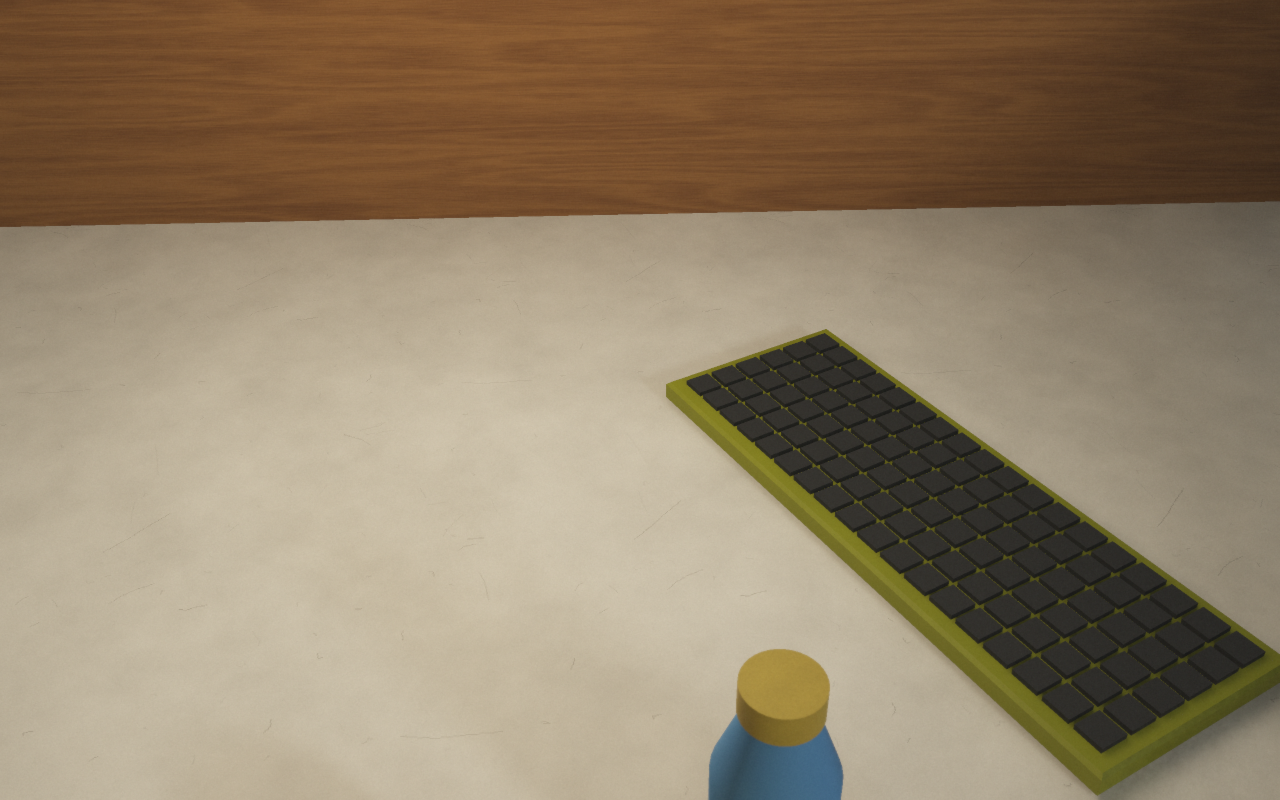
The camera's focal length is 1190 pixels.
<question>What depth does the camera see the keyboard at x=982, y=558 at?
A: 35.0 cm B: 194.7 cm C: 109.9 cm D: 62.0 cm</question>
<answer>D</answer>
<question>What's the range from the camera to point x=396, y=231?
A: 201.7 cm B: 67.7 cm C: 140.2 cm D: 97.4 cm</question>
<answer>D</answer>
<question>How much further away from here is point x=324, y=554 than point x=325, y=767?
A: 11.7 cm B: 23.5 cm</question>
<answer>A</answer>
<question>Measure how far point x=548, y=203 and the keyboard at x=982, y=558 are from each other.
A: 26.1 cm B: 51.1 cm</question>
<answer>B</answer>
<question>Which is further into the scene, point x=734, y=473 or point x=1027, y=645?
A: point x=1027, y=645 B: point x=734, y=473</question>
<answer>B</answer>
